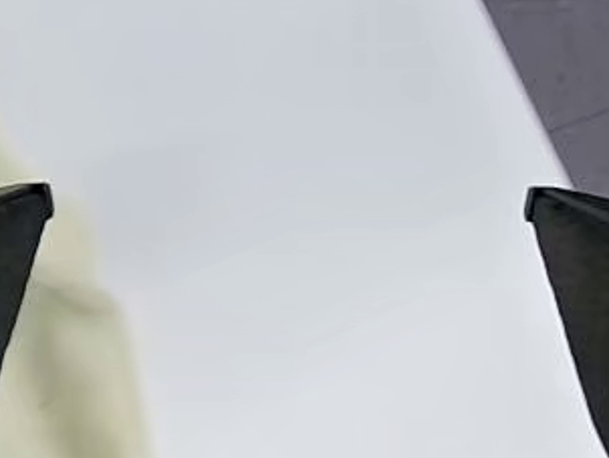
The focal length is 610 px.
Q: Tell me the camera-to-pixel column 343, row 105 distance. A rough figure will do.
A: about 26 centimeters
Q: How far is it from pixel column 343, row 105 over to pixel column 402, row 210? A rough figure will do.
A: about 5 centimeters
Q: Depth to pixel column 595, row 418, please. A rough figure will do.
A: about 9 centimeters
